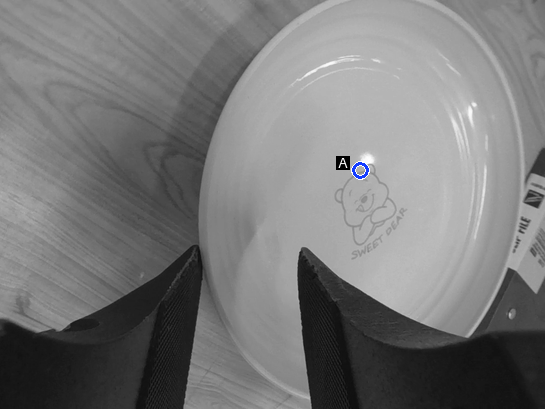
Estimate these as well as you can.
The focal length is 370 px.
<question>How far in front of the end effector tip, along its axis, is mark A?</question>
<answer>2.3 inches.</answer>
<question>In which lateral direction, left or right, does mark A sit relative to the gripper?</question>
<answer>Right.</answer>
